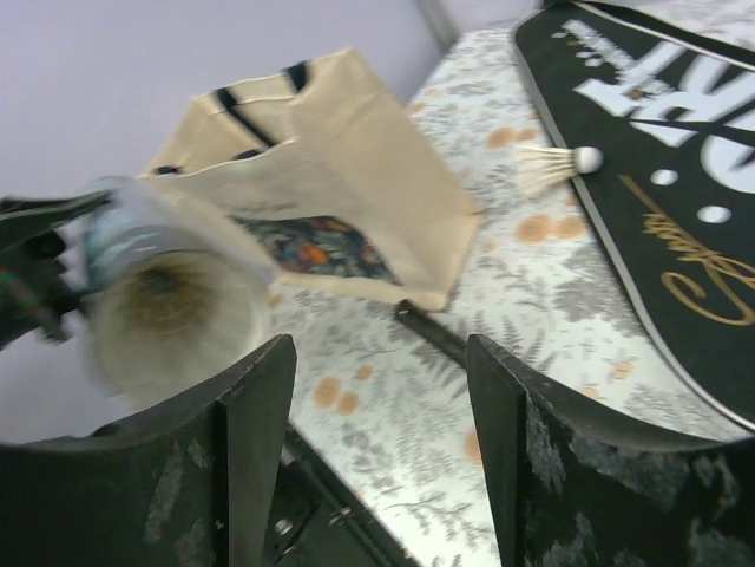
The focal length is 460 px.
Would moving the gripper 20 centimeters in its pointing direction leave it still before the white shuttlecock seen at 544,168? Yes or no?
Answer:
yes
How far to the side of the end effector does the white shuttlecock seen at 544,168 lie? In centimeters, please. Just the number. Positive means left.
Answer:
-17.5
